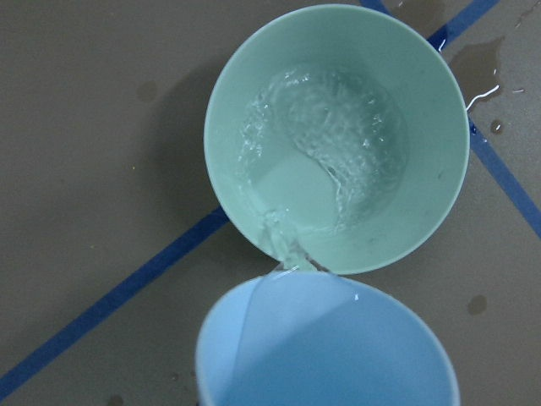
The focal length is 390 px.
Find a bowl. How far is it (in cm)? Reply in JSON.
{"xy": [439, 198], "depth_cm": 18.3}
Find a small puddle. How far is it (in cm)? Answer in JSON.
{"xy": [482, 85], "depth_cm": 22.4}
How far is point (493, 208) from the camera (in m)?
0.225
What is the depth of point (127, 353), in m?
0.211
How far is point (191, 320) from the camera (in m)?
0.213
